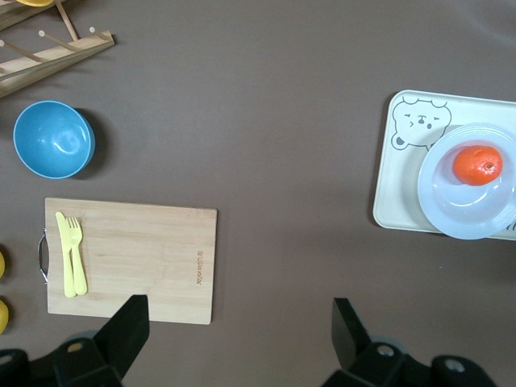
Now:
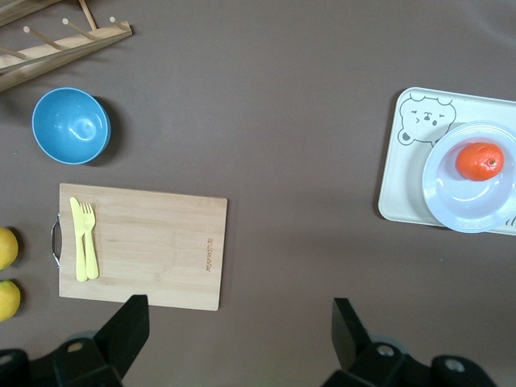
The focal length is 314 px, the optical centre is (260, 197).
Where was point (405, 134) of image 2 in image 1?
[398, 138]
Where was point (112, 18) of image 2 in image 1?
[92, 29]
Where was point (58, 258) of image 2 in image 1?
[46, 274]
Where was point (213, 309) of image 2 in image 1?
[205, 322]
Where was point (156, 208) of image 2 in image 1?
[144, 221]
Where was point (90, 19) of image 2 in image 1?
[71, 30]
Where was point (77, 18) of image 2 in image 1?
[58, 30]
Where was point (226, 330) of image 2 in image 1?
[219, 343]
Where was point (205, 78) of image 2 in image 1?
[191, 87]
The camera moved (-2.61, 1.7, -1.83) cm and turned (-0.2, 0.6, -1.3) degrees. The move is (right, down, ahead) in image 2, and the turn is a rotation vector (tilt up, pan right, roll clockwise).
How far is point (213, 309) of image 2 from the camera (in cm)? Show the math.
In image 1: (205, 322)
Lens distortion: small
Without the rotation = (205, 322) rotated by (0.2, -0.6, 1.3) degrees = (199, 320)
Shift in x = 199 − 213 = -14 px
Pixels from centre = 199 − 260 = -61 px
Depth = (focal length × move right − pixels from centre × move ahead) ÷ shift = (314 × (-2.61) − (-61) × (-1.83)) ÷ (-14) = (-819.54 − 111.63) ÷ (-14) = -931.17 ÷ (-14) = 66.5 cm
